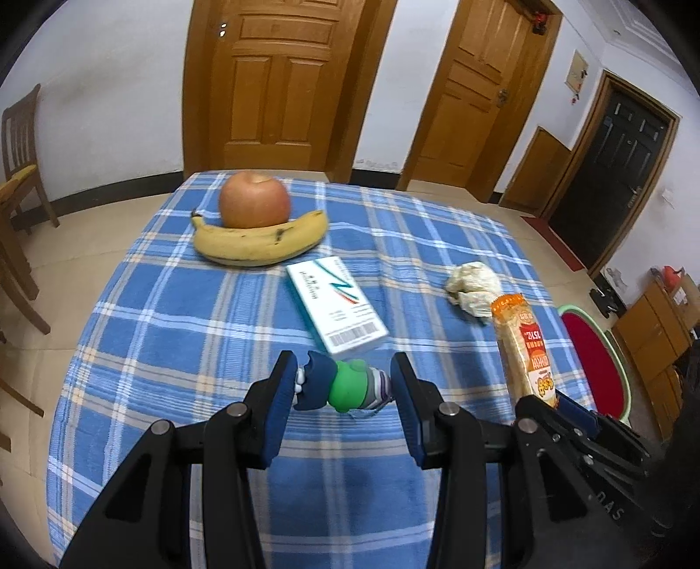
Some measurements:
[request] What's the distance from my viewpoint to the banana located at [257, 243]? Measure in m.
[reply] The depth is 0.222 m.
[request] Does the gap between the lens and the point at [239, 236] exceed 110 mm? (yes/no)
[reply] Yes
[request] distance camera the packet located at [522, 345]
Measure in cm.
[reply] Around 14.9 cm.
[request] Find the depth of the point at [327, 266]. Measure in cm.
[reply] The point at [327, 266] sits about 23.5 cm away.
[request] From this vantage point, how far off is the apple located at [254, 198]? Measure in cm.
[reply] Roughly 22.9 cm.
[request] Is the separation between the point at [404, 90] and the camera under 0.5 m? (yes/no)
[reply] No
